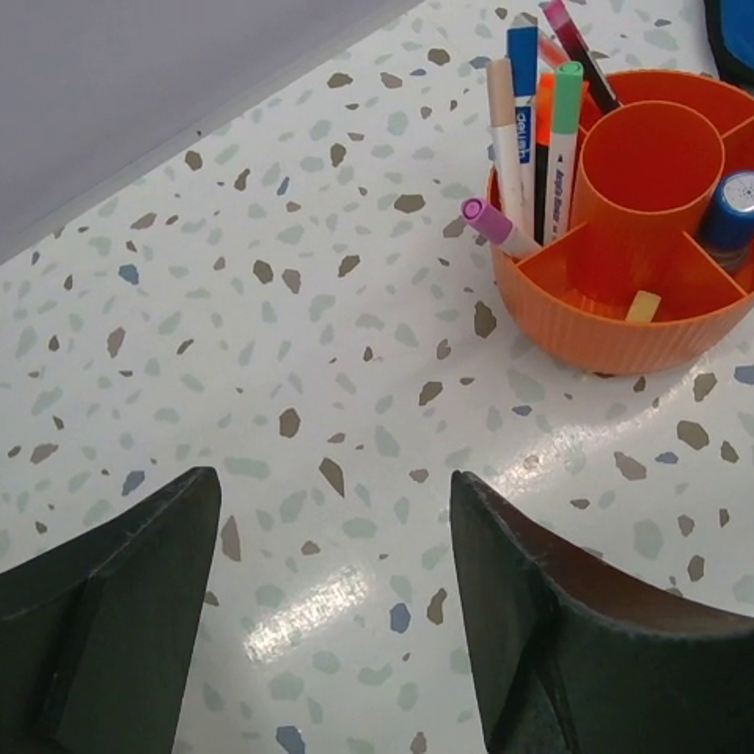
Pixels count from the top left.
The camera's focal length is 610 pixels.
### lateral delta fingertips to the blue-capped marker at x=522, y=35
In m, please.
right: 0.085 m

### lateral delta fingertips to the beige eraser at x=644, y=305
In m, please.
right: 0.158 m

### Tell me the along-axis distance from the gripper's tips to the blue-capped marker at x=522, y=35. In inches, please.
9.4 in

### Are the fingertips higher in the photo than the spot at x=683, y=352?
no

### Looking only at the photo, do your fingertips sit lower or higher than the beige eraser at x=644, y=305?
lower

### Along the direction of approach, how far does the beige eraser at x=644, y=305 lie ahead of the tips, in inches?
6.5 in

